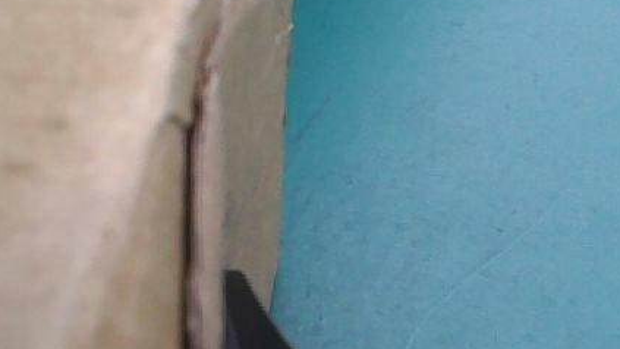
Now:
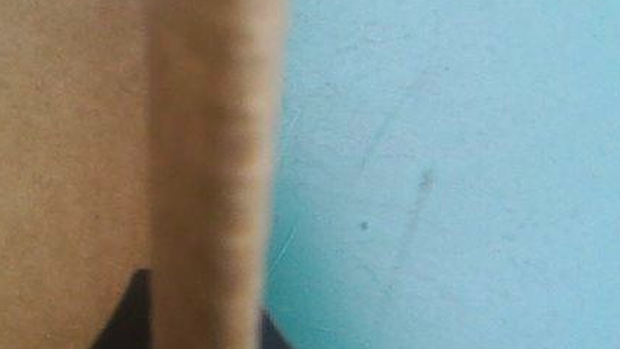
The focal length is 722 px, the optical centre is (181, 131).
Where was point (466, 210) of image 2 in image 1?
out of view
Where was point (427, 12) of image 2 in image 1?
out of view
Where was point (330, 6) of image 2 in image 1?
out of view
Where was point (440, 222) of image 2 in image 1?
out of view
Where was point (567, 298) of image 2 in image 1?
out of view
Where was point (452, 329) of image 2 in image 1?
out of view
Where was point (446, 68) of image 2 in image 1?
out of view
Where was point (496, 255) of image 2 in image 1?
out of view
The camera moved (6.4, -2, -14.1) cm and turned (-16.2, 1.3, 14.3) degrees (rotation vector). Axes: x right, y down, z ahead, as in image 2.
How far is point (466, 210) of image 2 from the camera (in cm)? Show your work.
Same point in image 1: out of view, so can't triangulate
Depth by eye ≈ 35.7 cm
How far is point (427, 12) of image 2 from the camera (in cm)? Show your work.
Same point in image 1: out of view, so can't triangulate
Depth by eye ≈ 38.4 cm
